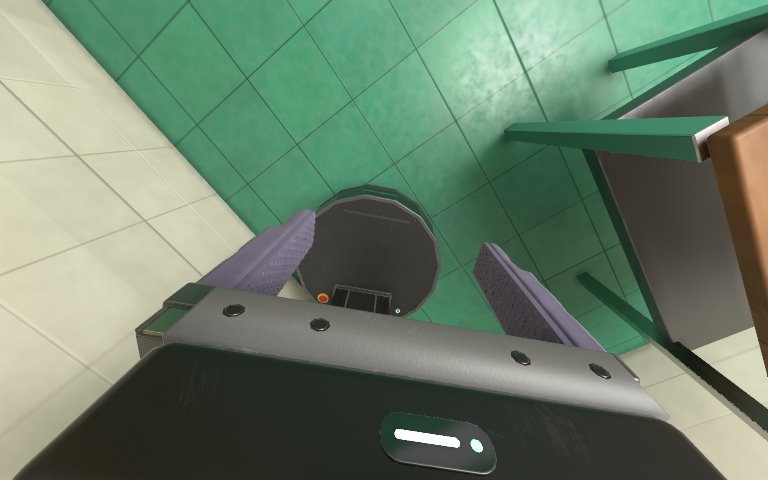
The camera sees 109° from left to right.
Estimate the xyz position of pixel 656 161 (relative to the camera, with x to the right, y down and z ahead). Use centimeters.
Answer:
(69.9, -20.1, 71.0)

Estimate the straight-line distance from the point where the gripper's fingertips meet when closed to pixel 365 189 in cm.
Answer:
93.3

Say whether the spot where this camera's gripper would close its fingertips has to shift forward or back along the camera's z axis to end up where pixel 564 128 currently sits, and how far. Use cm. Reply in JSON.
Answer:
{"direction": "forward", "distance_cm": 55.7}

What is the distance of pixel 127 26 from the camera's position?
3.423 feet

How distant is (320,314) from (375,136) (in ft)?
3.873

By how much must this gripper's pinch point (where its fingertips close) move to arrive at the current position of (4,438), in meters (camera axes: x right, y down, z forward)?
(-0.664, 0.341, 0.292)

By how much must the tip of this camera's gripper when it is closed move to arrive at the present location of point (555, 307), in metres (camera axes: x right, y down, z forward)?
(0.065, 0.027, -0.067)

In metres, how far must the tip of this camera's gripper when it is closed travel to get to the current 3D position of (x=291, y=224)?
0.070

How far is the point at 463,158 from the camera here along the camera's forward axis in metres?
1.182

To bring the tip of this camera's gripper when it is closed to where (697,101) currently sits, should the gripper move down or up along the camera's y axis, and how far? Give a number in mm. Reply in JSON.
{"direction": "up", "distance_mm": 331}

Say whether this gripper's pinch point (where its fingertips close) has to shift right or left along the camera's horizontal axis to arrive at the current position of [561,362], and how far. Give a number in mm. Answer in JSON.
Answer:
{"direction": "right", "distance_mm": 36}

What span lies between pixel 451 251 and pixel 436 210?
0.224 m

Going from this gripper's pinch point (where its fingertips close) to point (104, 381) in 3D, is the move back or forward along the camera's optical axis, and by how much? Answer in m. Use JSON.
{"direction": "forward", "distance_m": 0.436}

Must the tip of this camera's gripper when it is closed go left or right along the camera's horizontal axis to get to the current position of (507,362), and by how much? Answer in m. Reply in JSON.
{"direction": "right", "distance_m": 0.021}

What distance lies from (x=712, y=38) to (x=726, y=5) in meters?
0.534

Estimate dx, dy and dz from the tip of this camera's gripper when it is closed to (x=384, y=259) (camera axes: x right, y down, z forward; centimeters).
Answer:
(-0.7, 7.5, 91.2)

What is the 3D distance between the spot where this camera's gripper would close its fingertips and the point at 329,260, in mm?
952

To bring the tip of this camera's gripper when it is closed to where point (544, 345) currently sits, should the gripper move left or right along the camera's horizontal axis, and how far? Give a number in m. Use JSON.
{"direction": "right", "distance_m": 0.035}

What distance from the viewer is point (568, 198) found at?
4.038ft

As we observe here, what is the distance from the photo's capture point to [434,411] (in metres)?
0.050
